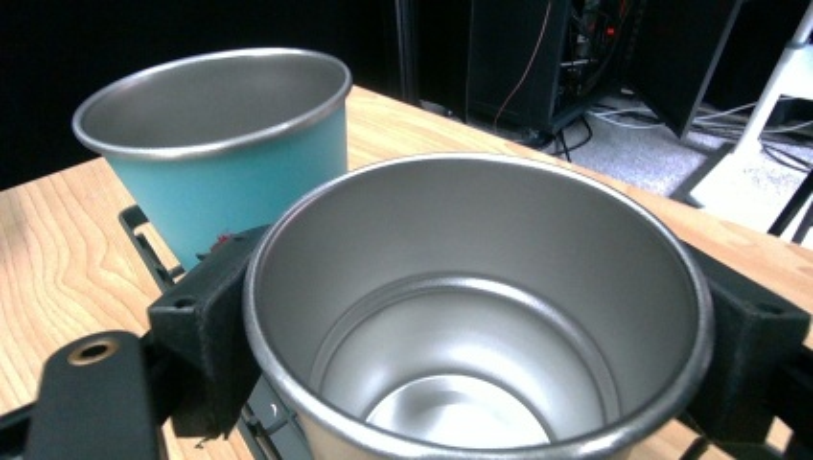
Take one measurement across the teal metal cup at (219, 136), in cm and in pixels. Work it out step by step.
True size ≈ 8.0 cm
Endpoints: (128, 189), (345, 65)
Size in the image = sqrt((345 - 128)^2 + (189 - 65)^2) = 250 px
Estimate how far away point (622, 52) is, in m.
1.77
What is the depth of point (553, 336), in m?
0.11
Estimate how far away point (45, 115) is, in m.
0.84
